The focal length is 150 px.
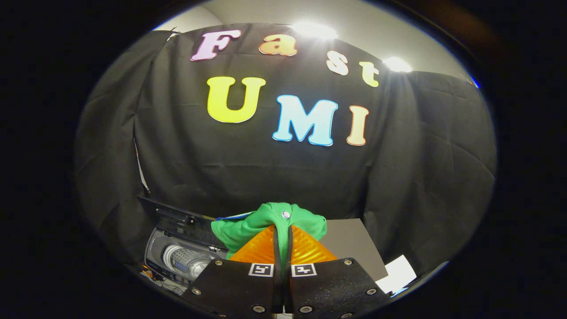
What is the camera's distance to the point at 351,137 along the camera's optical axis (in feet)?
2.844

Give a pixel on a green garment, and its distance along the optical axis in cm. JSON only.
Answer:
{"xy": [266, 223], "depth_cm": 13.3}

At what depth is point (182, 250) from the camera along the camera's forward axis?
0.371 meters

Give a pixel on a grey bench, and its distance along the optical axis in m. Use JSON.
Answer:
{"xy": [354, 248], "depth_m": 0.313}

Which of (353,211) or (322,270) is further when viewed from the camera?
(353,211)

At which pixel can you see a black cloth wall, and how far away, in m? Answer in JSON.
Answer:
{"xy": [283, 168], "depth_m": 0.885}

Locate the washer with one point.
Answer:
[177, 256]

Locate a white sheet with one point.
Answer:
(401, 275)

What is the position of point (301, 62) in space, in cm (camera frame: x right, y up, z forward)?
(8.9, 70.3, 64.7)

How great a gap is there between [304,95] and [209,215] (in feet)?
3.627

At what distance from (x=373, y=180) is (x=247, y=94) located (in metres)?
1.058

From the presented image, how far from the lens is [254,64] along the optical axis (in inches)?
24.13

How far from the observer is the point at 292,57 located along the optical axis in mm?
626

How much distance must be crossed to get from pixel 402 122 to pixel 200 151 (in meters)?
1.325

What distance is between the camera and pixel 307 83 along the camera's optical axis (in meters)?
0.710

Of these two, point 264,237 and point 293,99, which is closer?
point 264,237

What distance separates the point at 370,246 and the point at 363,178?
778mm

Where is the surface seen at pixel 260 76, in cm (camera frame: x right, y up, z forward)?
(-14.6, 56.7, 65.8)

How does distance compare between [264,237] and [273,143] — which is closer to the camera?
[264,237]

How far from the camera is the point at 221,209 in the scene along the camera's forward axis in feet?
2.943

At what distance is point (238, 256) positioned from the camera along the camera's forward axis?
77 millimetres

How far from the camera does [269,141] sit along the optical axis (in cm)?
81.8
